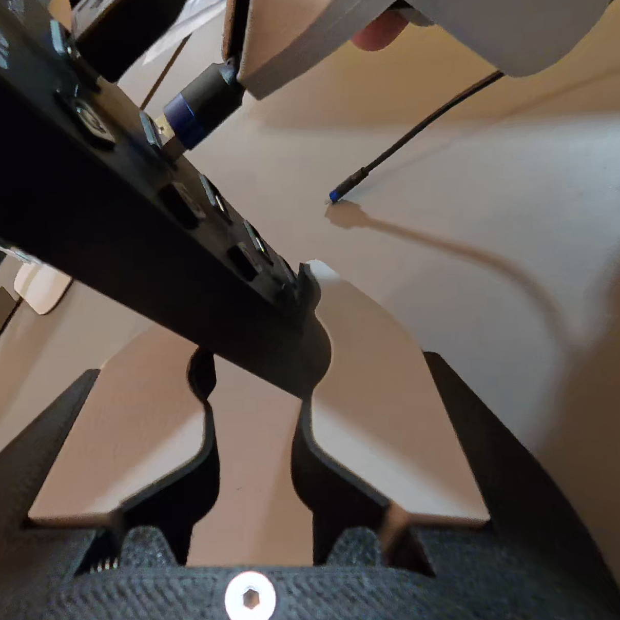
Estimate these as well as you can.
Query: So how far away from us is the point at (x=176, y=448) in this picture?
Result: about 7.0 cm
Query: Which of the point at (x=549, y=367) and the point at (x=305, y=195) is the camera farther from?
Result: the point at (x=305, y=195)
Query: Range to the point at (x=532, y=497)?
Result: about 7.0 cm
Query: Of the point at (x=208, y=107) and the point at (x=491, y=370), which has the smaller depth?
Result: the point at (x=208, y=107)
